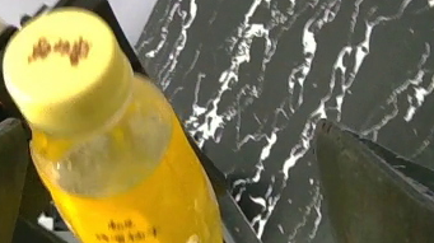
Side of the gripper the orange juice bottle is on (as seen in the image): left
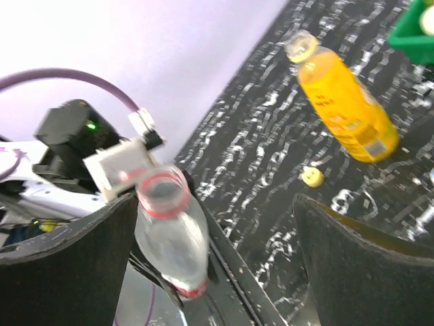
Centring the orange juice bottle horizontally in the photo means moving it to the left.
